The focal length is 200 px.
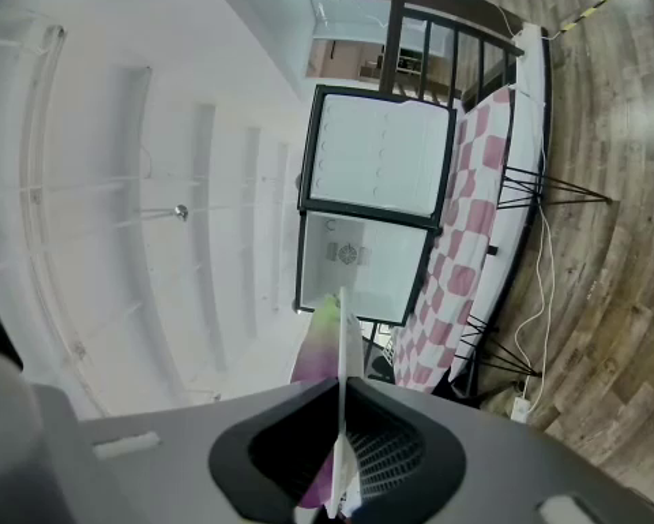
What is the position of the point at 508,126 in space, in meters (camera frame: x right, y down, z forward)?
(0.459, -0.370, 0.371)

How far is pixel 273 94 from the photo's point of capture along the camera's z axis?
276.4cm

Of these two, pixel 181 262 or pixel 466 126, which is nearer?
pixel 466 126

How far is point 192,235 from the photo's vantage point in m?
3.201

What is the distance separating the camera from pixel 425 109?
0.533 m

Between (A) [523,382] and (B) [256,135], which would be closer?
(A) [523,382]

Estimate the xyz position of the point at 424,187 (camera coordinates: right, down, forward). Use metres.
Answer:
(0.300, -0.239, 0.591)

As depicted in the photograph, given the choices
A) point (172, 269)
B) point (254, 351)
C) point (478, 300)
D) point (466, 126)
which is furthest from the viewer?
point (254, 351)

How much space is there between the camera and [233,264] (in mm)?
4160

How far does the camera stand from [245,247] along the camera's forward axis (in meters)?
4.498

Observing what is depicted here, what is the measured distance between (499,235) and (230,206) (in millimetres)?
4375

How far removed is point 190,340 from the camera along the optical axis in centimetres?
326.8

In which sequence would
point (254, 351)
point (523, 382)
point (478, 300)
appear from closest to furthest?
point (523, 382) < point (478, 300) < point (254, 351)

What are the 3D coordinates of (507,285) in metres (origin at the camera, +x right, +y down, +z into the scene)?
(1.168, 0.133, 1.048)

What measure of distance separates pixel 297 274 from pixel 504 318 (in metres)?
1.341

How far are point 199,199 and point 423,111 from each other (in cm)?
368.6

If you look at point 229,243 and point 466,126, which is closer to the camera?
point 466,126

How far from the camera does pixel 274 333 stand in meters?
4.188

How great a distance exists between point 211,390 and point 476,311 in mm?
4391

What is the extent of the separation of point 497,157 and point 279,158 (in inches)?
175.35

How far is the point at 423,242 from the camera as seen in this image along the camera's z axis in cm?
71.2

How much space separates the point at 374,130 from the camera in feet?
1.950

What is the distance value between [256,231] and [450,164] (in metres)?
4.609
